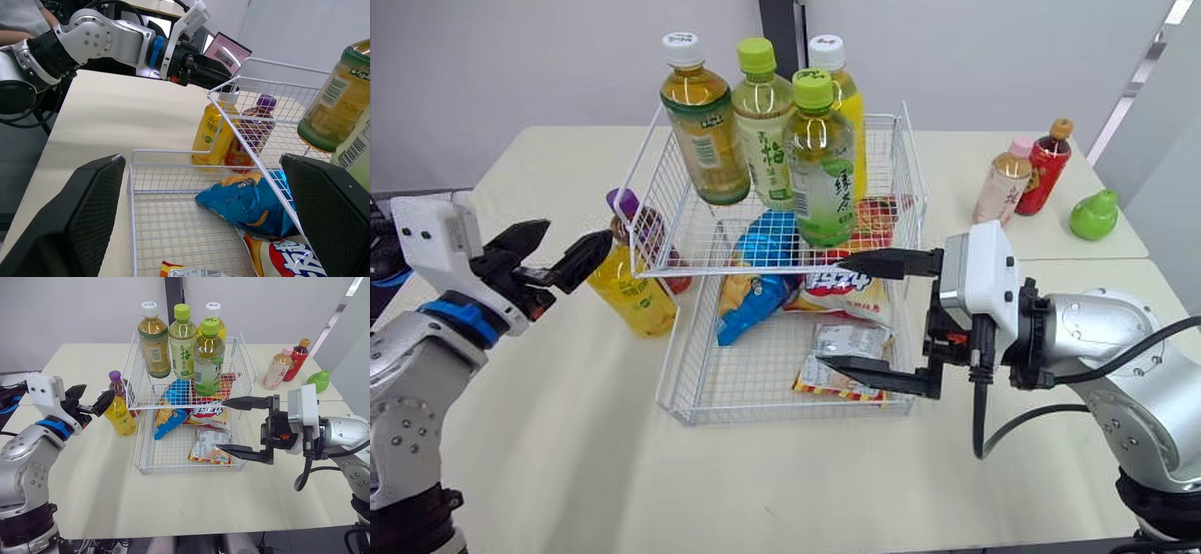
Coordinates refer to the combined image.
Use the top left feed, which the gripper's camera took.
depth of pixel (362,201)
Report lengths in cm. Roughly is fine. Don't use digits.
six centimetres
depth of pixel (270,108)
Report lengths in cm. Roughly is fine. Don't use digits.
thirty-eight centimetres
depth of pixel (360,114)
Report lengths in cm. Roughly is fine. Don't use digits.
twenty-four centimetres
